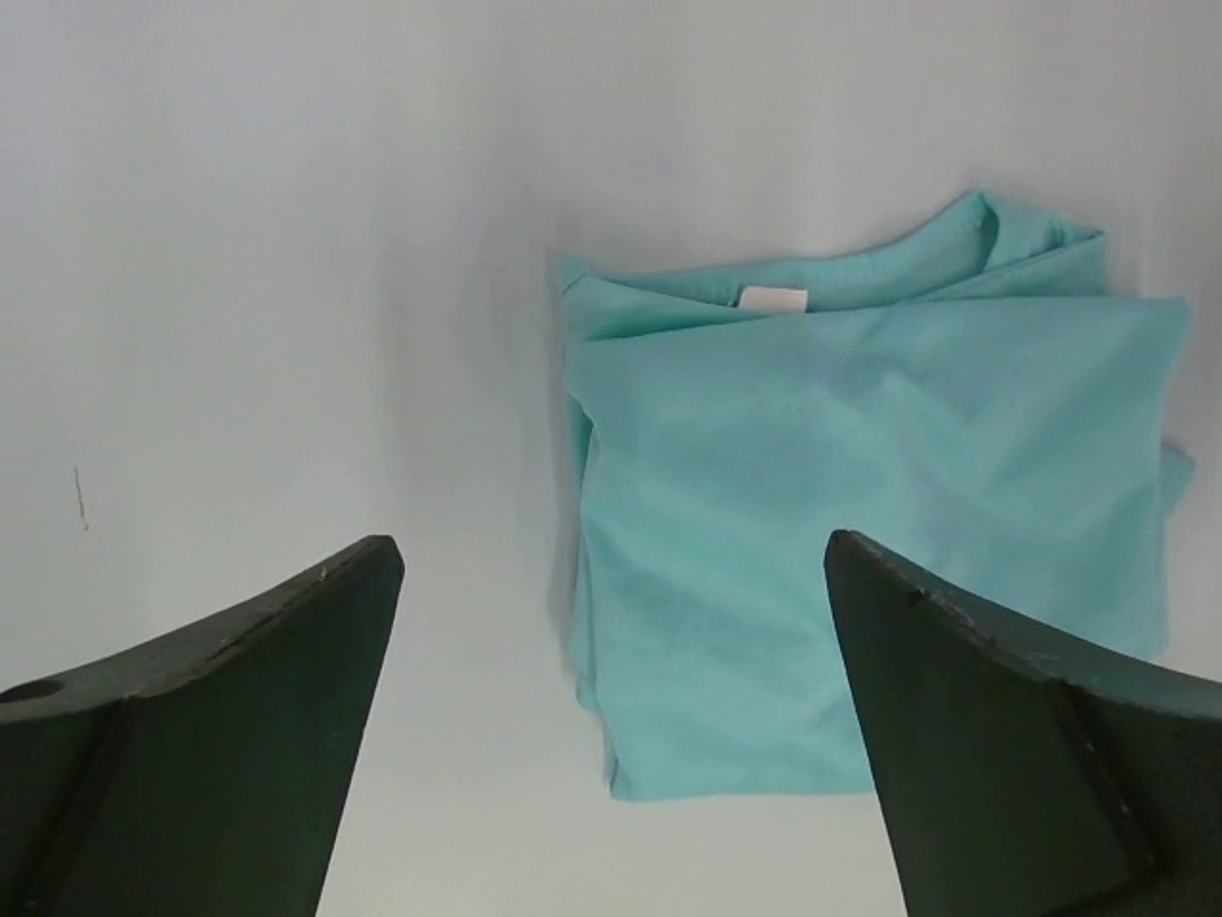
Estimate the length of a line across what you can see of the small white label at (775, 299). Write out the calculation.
Actual size ≈ 2.5 cm
Edge pixels: (741, 297), (808, 302)
Size in the image = √((808 - 741)² + (302 - 297)²) = 67 px
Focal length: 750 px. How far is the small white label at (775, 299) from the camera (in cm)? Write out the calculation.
Distance from the camera = focal length · actual size / size in the image = 750 · 2.5 / 67 = 28.0 cm
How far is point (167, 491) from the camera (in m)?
0.286
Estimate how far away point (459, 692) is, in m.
0.299
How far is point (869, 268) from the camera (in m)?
0.282
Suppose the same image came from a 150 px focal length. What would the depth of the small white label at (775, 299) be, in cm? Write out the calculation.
Distance from the camera = focal length · actual size / size in the image = 150 · 2.5 / 67 = 5.6 cm
